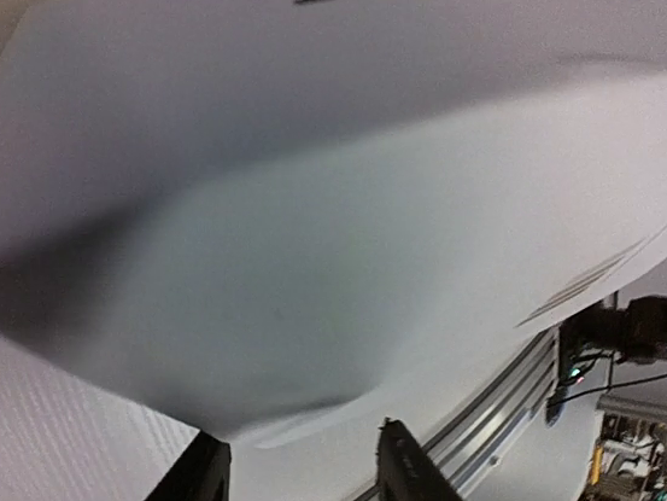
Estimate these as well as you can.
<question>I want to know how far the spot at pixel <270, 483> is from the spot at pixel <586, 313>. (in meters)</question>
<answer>Straight line: 0.502 m.</answer>
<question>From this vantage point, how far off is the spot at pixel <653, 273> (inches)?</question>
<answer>The depth is 22.4 in.</answer>
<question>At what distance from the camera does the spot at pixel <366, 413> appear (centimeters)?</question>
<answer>Depth: 26.8 cm.</answer>
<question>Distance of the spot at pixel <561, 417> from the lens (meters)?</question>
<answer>The camera is 0.520 m from the spot at pixel <561, 417>.</answer>
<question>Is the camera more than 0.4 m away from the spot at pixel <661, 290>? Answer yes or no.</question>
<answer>yes</answer>
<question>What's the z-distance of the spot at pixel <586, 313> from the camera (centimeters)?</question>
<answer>Roughly 51.5 cm.</answer>
